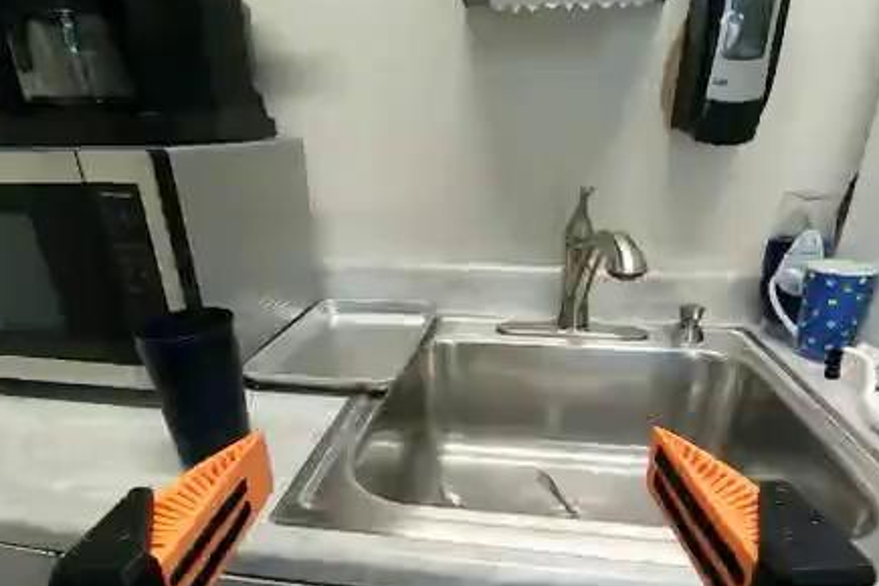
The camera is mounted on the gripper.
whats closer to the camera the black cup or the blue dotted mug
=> the black cup
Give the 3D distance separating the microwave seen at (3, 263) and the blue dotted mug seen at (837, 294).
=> approximately 42.9 inches
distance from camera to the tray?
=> approximately 29.6 inches
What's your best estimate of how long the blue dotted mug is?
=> approximately 5.5 inches
